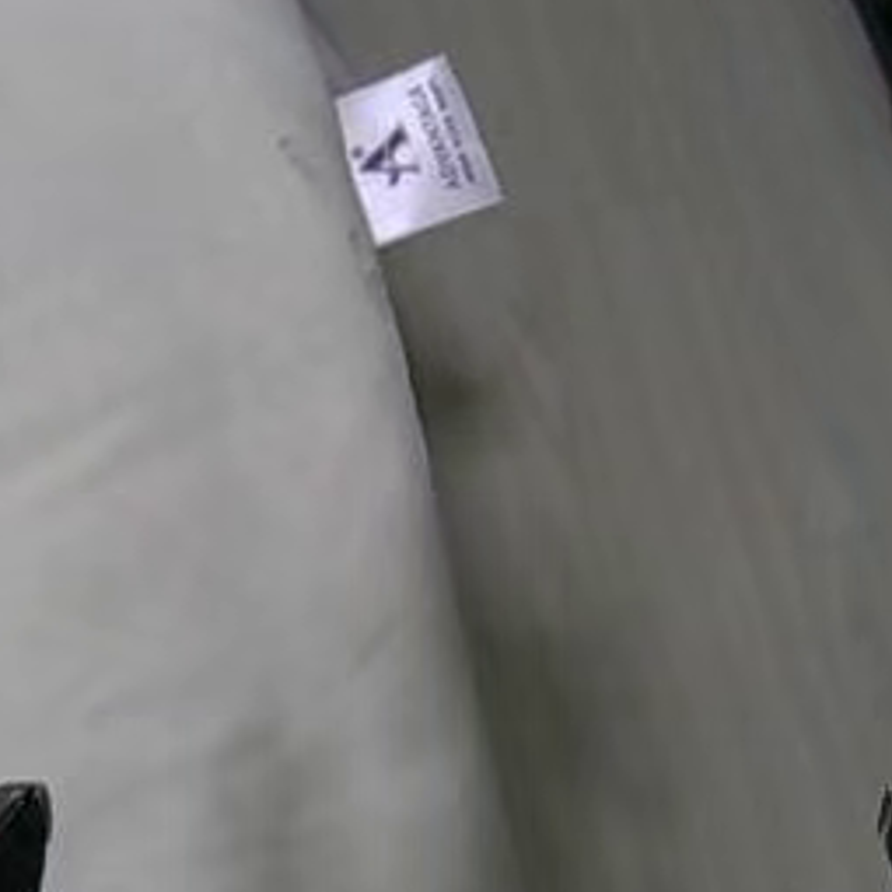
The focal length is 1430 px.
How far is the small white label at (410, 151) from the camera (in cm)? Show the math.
True size ~ 2.6 cm
Edge pixels: (354, 173), (474, 126)
Size in pixels = sqrt((474 - 354)**2 + (173 - 126)**2) = 129 px
Depth = focal length * true size / size in pixels = 1430 * 2.6 / 129 = 28.8 cm
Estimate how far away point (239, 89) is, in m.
0.293
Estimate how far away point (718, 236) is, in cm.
83.7
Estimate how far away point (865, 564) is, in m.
0.792
